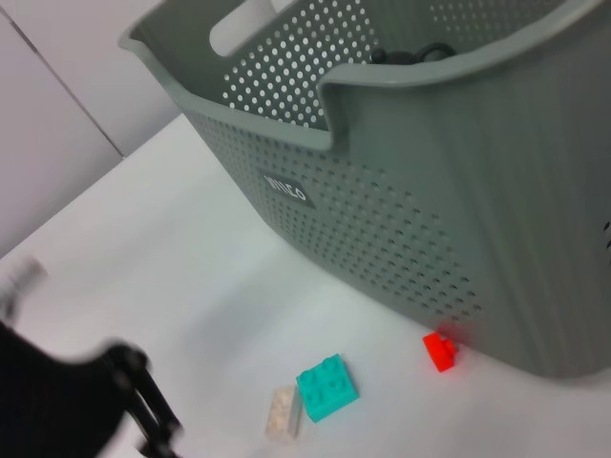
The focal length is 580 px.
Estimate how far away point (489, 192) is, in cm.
20.4
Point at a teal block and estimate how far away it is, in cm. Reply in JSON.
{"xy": [326, 386], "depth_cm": 35.1}
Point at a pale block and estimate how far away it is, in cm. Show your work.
Position in the image: (284, 413)
Edge pixels: (280, 439), (291, 385)
Apparent size = √((291 − 280)² + (439 − 385)²) = 55 px
True size ≈ 3.4 cm
Distance = focal length × true size ÷ apparent size = 580 × 3.4 ÷ 55 = 35.9 cm
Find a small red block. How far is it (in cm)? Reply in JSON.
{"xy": [441, 350], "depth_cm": 32.7}
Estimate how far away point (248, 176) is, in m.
0.40
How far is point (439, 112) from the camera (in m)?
0.18
